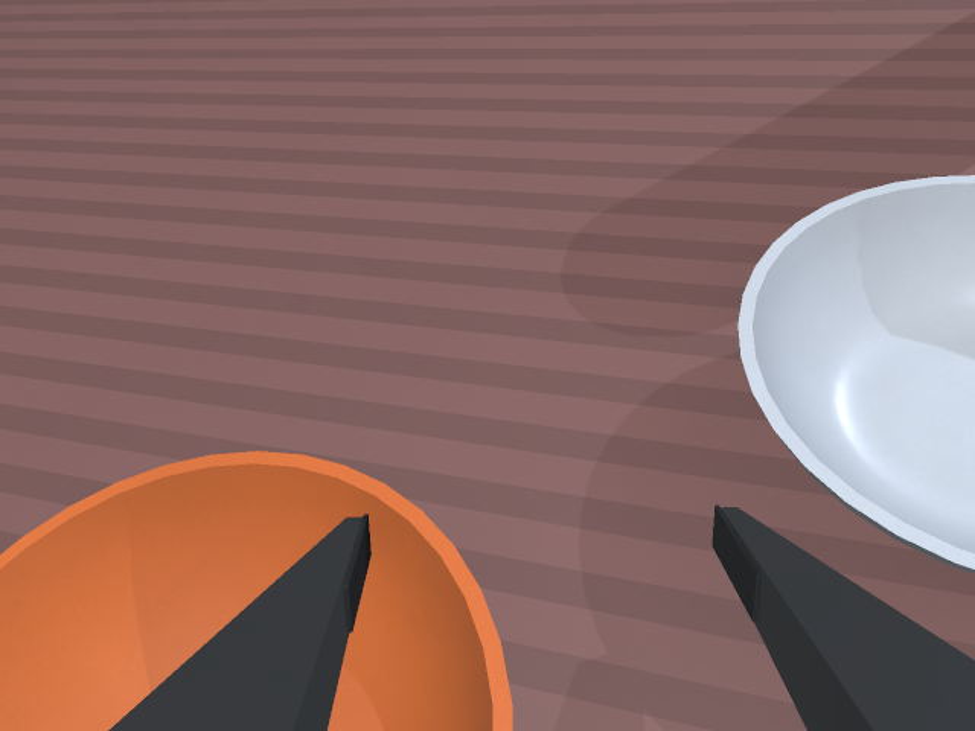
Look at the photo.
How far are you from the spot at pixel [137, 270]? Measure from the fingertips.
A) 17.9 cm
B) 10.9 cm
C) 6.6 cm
A) 17.9 cm
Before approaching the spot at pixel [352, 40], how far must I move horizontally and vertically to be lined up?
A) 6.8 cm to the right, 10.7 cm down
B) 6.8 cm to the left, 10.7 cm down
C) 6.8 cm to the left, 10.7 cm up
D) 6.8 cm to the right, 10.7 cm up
C) 6.8 cm to the left, 10.7 cm up
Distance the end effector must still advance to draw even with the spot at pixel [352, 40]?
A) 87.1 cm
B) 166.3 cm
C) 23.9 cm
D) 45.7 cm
C) 23.9 cm
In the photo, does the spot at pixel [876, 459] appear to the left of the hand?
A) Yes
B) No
B) No
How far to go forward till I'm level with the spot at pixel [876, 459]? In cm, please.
2.2 cm.
